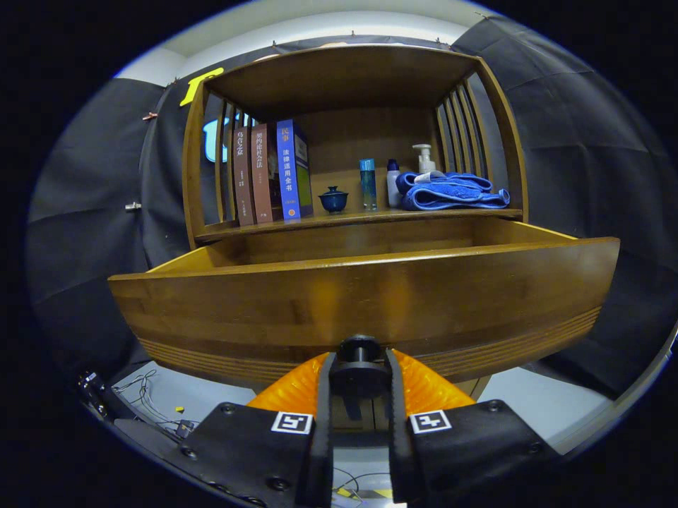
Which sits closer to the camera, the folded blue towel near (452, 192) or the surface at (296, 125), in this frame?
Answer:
the folded blue towel near (452, 192)
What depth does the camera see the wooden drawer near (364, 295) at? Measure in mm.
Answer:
134 mm
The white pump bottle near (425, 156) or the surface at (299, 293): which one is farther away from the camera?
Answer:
the white pump bottle near (425, 156)
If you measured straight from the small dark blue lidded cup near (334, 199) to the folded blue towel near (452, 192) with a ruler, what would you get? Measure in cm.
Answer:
28.1 cm
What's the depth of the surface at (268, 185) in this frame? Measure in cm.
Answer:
47.5 cm
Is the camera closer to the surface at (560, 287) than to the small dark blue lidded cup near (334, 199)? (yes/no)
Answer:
yes
